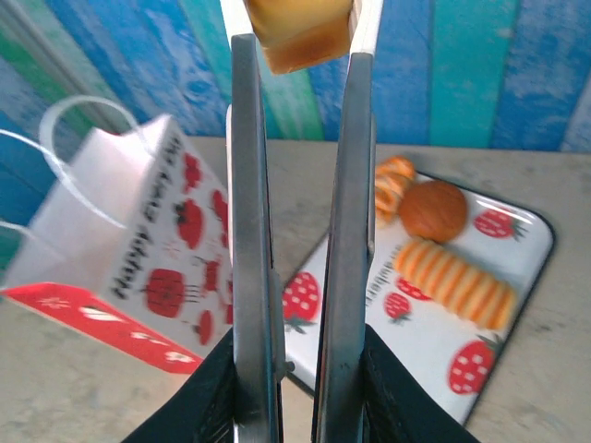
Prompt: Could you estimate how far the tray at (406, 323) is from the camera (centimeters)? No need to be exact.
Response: Maybe 45 centimeters.

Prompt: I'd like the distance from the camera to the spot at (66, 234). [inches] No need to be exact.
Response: Estimated at 15 inches.

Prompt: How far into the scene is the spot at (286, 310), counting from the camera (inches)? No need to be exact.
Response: 20 inches.

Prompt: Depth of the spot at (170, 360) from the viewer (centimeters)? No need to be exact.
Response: I'd say 45 centimeters.

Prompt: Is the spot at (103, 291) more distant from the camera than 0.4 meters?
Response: no

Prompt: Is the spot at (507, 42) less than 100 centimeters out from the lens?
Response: yes

